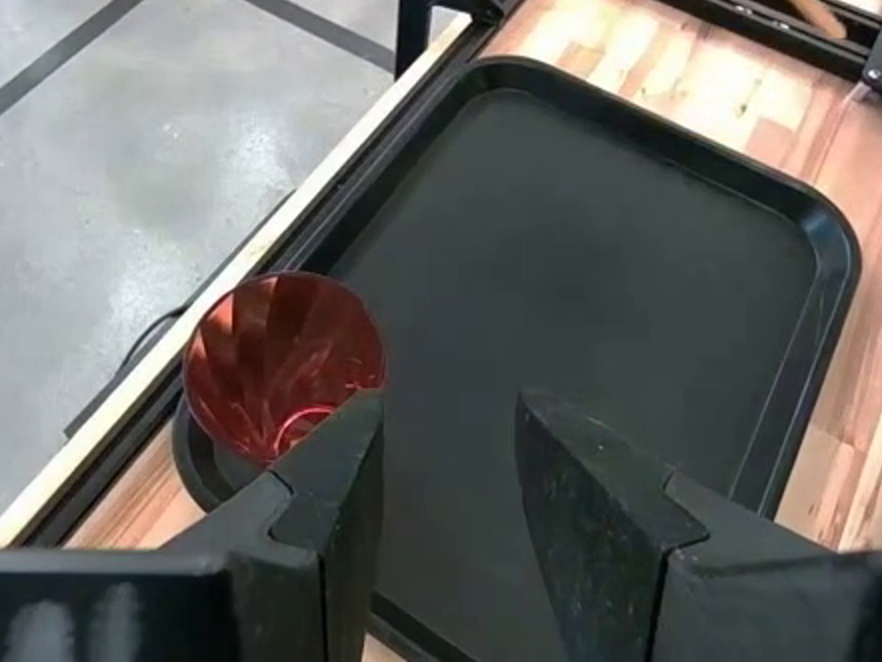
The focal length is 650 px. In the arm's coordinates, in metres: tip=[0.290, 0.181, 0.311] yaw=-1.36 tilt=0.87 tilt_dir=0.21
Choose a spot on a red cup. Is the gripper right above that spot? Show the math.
Red cup: pixel (285, 353)
Going straight down, the gripper lands at: (418, 605)
Offset right in the image ≈ -0.072 m
Offset up in the image ≈ 0.114 m
Image right, in the arm's axes = (cos(yaw), sin(yaw)) = (cos(-1.36), sin(-1.36)) = (0.209, -0.978)
Image up, in the arm's axes = (-sin(yaw), cos(yaw)) = (0.978, 0.209)
Move = offset right × image right + offset up × image up = -0.072 × (0.209, -0.978) + 0.114 × (0.978, 0.209) = (0.096, 0.094) m
New position = tip + move = (0.290, 0.181) + (0.096, 0.094) = (0.386, 0.275) m
Length of the move = √(0.096² + 0.094²) = 0.134 m
Lined up (within 0.02 m)? 0.134 ≥ 0.02, so no
